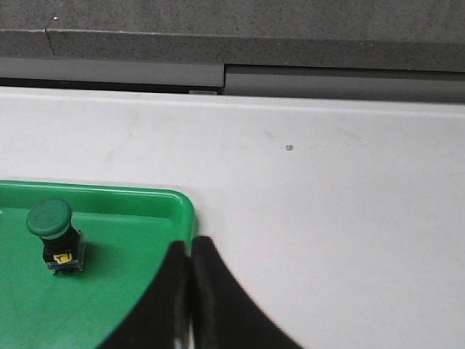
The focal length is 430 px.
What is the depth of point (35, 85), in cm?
62.2
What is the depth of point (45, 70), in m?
0.60
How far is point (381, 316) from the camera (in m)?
0.38
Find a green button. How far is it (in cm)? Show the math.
Position in the image: (49, 219)
Endpoints: (27, 218), (70, 218)
Span in pixels = 70 − 27 = 43 px
Real span ≈ 3.6 cm
Distance from the camera = focal length × real span ÷ span in pixels = 430 × 3.6 ÷ 43 = 36.0 cm
